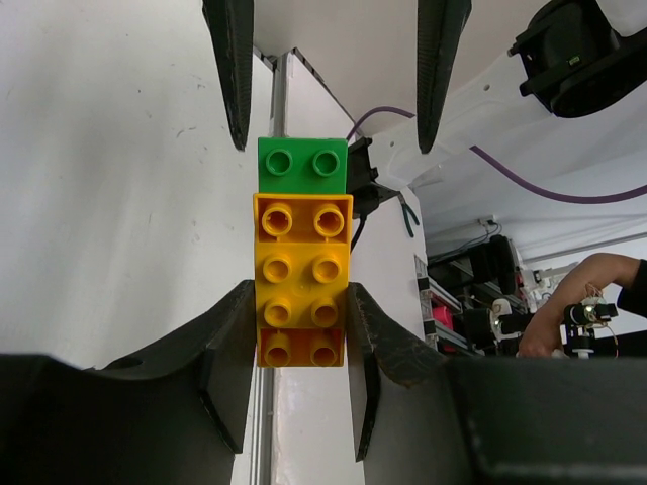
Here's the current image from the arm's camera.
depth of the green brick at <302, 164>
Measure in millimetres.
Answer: ~140 mm.
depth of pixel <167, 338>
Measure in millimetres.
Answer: ~92 mm.
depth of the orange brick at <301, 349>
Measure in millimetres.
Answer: ~142 mm.
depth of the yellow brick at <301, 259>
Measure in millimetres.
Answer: ~131 mm.
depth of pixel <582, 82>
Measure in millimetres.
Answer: ~334 mm.
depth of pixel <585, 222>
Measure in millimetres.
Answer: ~2306 mm.
